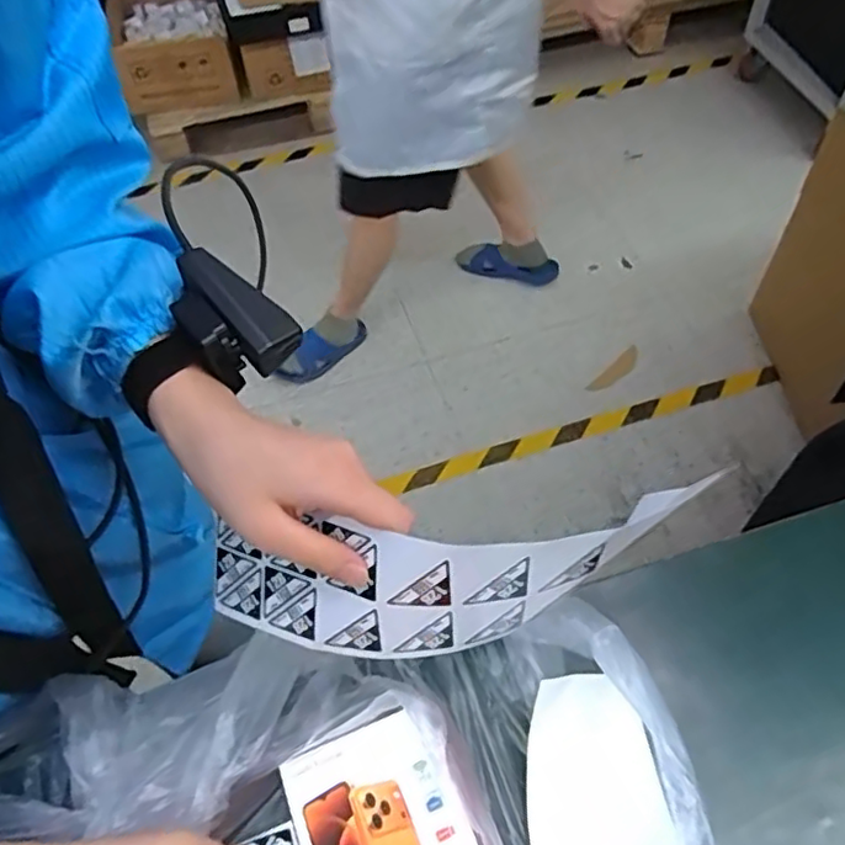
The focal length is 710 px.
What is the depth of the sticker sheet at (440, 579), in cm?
36.7
